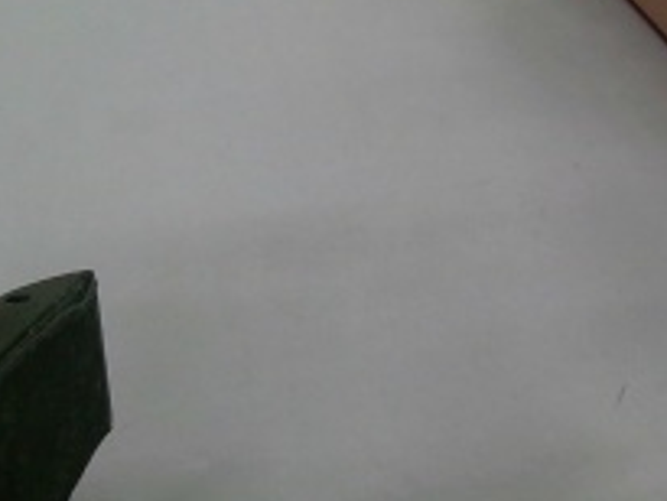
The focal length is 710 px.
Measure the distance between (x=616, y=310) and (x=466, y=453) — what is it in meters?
0.045

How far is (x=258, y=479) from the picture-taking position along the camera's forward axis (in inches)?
4.54

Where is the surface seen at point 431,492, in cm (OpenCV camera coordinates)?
(1.6, 4.0, 11.4)

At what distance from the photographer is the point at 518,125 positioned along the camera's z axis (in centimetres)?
17.2

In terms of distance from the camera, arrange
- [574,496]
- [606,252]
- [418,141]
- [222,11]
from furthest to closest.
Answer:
[222,11] > [418,141] > [606,252] > [574,496]

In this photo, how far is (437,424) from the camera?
0.122m

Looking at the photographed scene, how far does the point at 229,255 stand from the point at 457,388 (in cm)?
5.3

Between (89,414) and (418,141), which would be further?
(418,141)

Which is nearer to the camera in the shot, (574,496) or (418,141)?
(574,496)

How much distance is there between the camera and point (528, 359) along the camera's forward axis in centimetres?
13.1

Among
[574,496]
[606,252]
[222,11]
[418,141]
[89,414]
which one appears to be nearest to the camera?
[89,414]

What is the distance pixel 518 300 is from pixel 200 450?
67 millimetres

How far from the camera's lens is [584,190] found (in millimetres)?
159

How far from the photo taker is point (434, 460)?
0.118 meters

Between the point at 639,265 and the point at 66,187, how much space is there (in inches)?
4.87

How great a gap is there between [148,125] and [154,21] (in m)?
0.042

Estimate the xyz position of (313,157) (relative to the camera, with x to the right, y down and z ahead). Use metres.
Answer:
(-0.004, -0.021, 0.163)

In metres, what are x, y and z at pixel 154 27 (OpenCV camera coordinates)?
(-0.048, -0.060, 0.194)

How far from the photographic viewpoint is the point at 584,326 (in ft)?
0.445

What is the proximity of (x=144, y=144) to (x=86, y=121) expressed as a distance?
17mm

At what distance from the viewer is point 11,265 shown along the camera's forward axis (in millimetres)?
143

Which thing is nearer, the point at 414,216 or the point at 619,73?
the point at 414,216

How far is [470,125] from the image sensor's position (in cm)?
17.1
